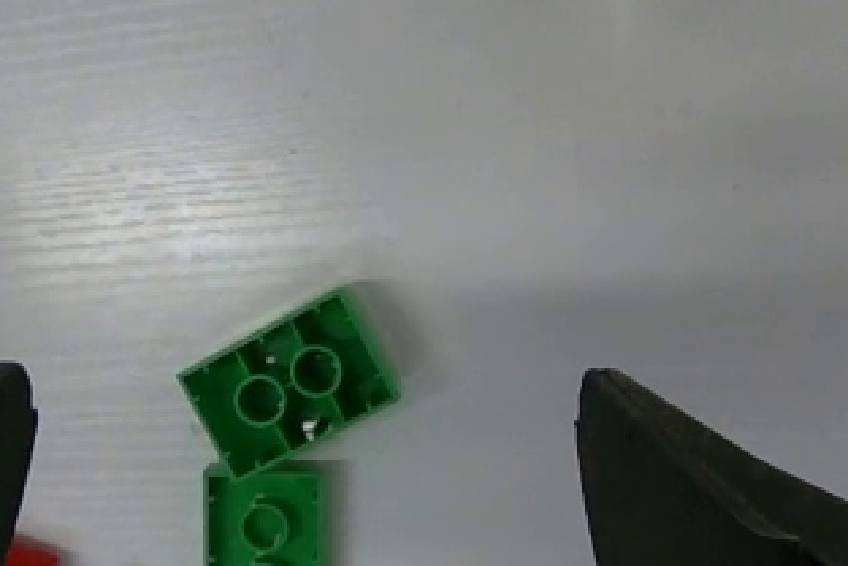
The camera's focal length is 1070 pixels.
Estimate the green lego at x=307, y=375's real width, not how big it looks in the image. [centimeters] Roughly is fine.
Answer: Around 3 cm
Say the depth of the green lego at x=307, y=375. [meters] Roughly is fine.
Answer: Around 0.27 m
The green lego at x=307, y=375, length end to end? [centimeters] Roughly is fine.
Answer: Around 5 cm
